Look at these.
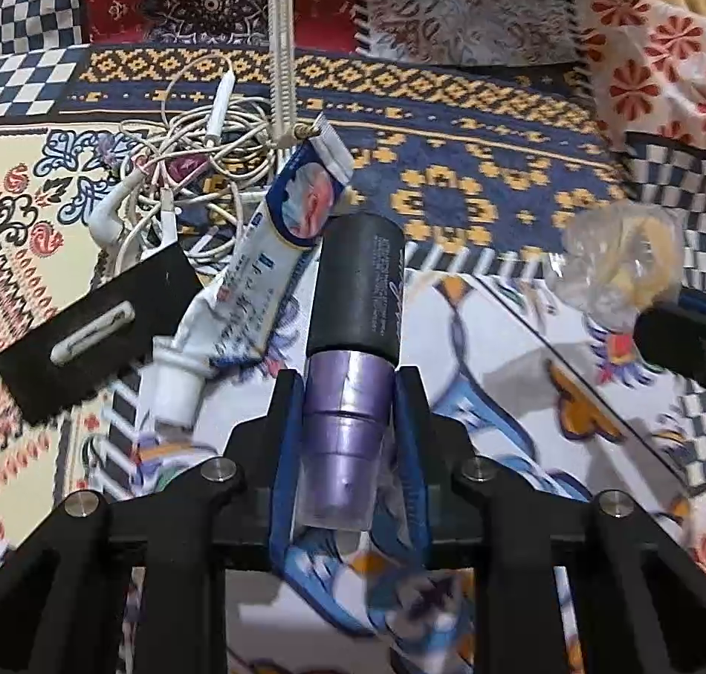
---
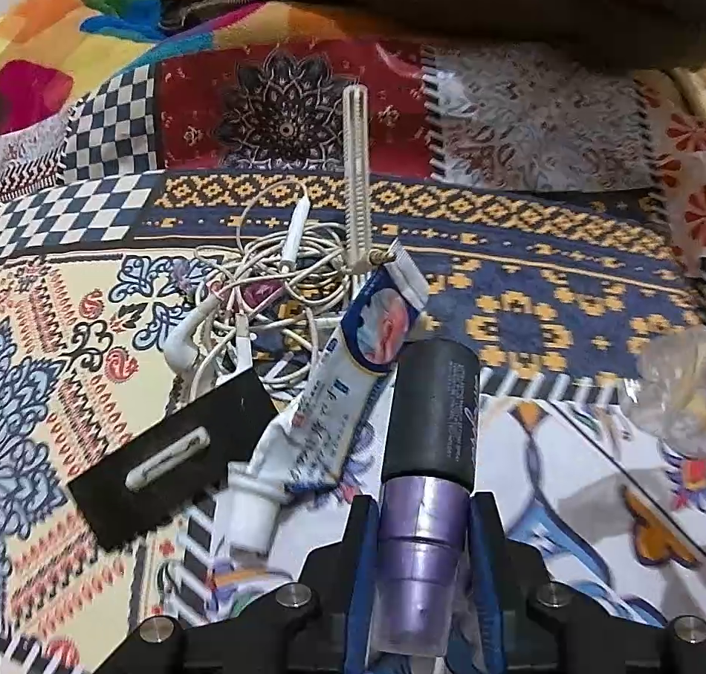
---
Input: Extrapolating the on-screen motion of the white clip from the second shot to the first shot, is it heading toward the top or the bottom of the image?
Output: the top
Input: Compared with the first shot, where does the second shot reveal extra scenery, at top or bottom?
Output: top
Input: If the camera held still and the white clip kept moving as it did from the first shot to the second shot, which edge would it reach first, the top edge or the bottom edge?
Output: the bottom edge
